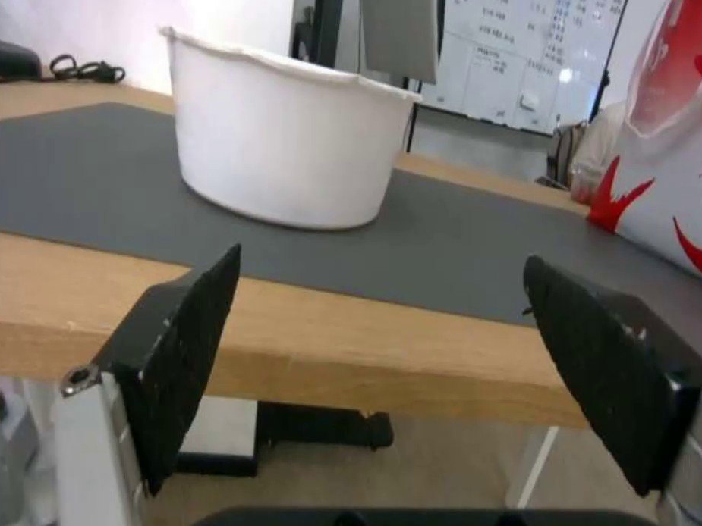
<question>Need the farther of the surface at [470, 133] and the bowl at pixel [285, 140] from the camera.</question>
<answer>surface at [470, 133]</answer>
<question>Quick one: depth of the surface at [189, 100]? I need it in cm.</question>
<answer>27.1</answer>
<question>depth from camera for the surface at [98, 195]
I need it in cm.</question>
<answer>27.0</answer>
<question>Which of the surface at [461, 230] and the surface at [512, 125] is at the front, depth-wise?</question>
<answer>surface at [461, 230]</answer>
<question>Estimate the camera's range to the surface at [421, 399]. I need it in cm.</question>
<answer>20.3</answer>
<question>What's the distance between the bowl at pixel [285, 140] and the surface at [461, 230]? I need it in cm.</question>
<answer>22.6</answer>
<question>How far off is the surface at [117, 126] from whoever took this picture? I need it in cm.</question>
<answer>42.9</answer>
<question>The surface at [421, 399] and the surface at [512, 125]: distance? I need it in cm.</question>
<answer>307.7</answer>
